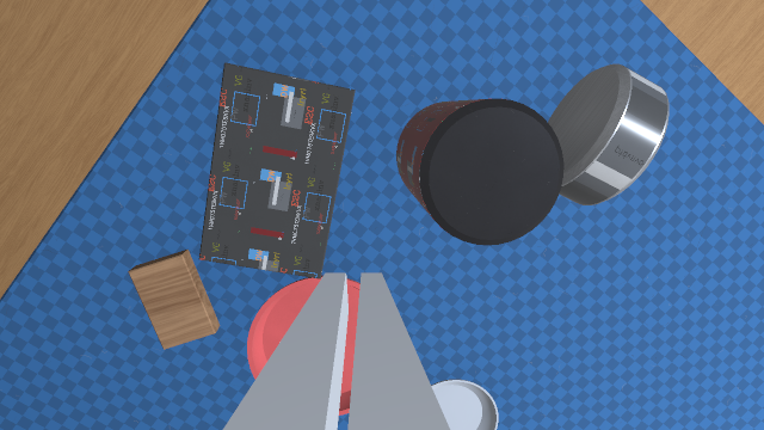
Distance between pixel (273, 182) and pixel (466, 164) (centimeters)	12.7 centimeters
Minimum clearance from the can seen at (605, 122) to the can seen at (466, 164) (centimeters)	1.8 centimeters
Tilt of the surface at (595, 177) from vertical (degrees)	51°
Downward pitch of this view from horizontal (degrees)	77°
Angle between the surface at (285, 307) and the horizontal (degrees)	0°
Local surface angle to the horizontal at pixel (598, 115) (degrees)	90°
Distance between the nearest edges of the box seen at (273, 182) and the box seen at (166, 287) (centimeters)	1.8 centimeters
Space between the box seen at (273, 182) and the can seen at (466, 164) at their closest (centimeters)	3.6 centimeters
